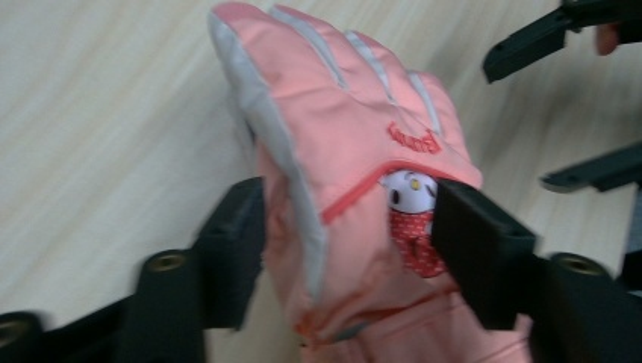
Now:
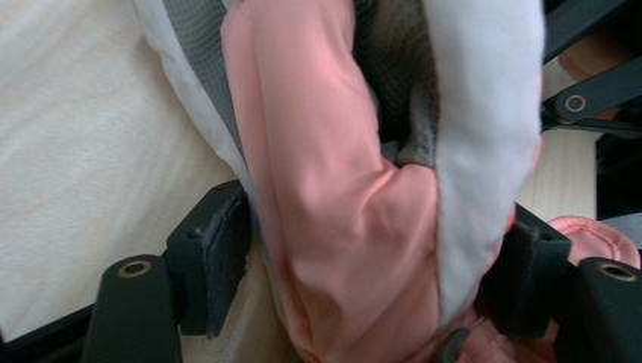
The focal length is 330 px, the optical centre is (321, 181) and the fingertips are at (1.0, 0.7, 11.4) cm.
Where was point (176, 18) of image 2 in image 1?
[239, 139]
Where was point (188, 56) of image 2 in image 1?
[245, 163]
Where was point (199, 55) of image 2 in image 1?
[249, 162]
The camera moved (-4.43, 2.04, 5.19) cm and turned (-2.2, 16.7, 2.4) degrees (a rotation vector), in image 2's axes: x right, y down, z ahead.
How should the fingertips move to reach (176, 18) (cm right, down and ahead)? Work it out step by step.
Same point in image 1: (239, 139)
Lens distortion: small
With the camera's turn undone = (239, 139) rotated by (2.2, -16.7, -2.4) degrees = (122, 126)
Disparity in y = 126 - 18 = 108 px
Pixels from centre = 126 - 181 = -55 px
Depth = (focal length * move down - pixels from centre * move ahead) / disparity = (330 * 2.04 - (-55) * 5.19) / 108 = (673.2 - (-285.45)) / 108 = 958.65 / 108 = 8.9 cm
Right of the camera = (x - centre x) * depth / focal length = (176 - 321) * 8.9 / 330 = -3.9 cm
Down from the camera = (y - centre y) * depth / focal length = (18 - 181) * 8.9 / 330 = -4.4 cm
From the fingertips = (right, down, depth) - fingertips = (-3.9, -4.4, 8.9) - (1.0, 0.7, 11.4) = (-4.9, -5.1, -2.5) cm
If I closed now, would that point be between the fingertips? no
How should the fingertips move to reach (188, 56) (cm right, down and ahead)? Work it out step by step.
Same point in image 1: (245, 163)
Lens distortion: small
With the camera's turn undone = (245, 163) rotated by (2.2, -16.7, -2.4) degrees = (132, 153)
Disparity in y = 153 - 56 = 97 px
Pixels from centre = 153 - 181 = -28 px
Depth = (focal length * move down - pixels from centre * move ahead) / disparity = (330 * 2.04 - (-28) * 5.19) / 97 = (673.2 - (-145.32)) / 97 = 818.52 / 97 = 8.4 cm
Right of the camera = (x - centre x) * depth / focal length = (188 - 321) * 8.4 / 330 = -3.4 cm
Down from the camera = (y - centre y) * depth / focal length = (56 - 181) * 8.4 / 330 = -3.2 cm
From the fingertips = (right, down, depth) - fingertips = (-3.4, -3.2, 8.4) - (1.0, 0.7, 11.4) = (-4.4, -3.9, -3.0) cm
If I closed now, would that point be between the fingertips? no
